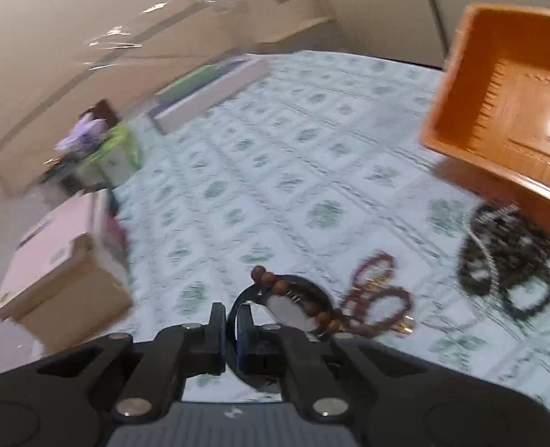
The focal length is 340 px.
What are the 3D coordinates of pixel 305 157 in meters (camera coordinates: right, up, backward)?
(0.045, 0.095, -0.480)

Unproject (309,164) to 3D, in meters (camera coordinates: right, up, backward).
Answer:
(0.049, 0.082, -0.463)

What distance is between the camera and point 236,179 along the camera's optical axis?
0.519 m

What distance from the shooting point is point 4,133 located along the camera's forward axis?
4.651ft

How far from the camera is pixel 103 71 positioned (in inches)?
59.91

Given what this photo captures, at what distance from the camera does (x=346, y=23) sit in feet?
6.029

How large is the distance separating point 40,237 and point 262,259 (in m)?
0.346

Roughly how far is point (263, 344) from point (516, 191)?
312 millimetres

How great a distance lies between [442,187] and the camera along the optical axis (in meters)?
0.325

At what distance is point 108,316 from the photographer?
1.248ft

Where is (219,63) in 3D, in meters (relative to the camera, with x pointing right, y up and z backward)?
(-0.284, 0.880, -1.682)

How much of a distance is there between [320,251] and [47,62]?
1.891m

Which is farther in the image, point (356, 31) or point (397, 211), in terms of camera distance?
point (356, 31)

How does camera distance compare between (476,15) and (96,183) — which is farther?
(96,183)

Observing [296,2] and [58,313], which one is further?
[296,2]

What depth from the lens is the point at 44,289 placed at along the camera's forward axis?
328 millimetres

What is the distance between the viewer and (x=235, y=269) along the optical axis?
0.363 metres

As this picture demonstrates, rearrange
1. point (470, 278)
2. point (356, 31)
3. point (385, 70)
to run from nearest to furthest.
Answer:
point (470, 278) → point (385, 70) → point (356, 31)

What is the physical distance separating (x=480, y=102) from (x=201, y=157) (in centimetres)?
49.1

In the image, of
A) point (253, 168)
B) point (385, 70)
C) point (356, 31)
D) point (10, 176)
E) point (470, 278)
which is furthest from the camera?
point (356, 31)

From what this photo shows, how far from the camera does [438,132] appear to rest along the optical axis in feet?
1.065

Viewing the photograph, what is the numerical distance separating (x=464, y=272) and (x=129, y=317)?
0.366 m

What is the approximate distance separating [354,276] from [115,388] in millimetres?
248
